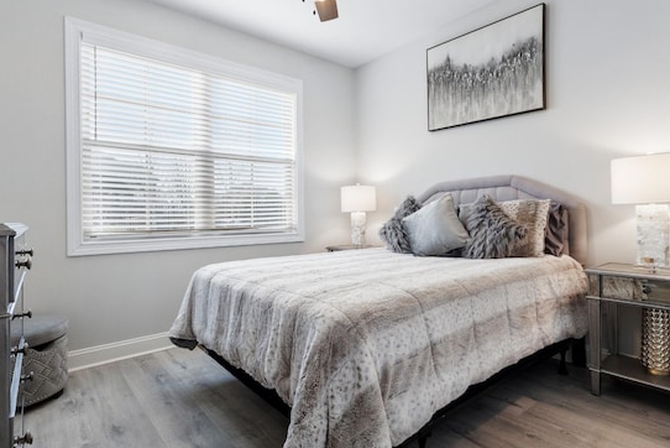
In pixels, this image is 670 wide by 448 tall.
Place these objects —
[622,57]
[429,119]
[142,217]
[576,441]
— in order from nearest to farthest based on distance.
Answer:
[576,441] < [622,57] < [142,217] < [429,119]

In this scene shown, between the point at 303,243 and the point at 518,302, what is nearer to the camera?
the point at 518,302

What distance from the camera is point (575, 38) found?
269 cm

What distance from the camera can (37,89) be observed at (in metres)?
2.58

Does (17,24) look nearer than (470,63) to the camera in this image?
Yes

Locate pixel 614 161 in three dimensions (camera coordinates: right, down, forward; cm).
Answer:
(165, -37, 218)

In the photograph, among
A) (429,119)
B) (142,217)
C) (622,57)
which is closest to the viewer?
(622,57)

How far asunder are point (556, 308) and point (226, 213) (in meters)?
2.74

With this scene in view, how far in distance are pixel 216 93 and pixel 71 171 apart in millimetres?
1372

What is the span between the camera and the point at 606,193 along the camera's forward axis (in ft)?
8.43

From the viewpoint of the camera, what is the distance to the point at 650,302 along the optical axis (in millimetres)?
2010

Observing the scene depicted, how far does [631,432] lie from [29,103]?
13.2 feet

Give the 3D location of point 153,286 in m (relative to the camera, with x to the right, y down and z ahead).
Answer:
(-1.47, 0.51, 3.11)

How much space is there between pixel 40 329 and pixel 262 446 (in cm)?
149

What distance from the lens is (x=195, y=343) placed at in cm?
241

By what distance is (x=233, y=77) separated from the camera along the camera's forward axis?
11.6 feet

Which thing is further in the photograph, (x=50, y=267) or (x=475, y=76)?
(x=475, y=76)

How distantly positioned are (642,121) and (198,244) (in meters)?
3.42

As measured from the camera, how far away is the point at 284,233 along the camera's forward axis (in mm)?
3932

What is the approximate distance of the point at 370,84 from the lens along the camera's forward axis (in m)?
4.37

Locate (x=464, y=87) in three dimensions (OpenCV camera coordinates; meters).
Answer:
(1.17, -1.23, 3.36)

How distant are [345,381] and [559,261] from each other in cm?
186

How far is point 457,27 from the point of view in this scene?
340 centimetres
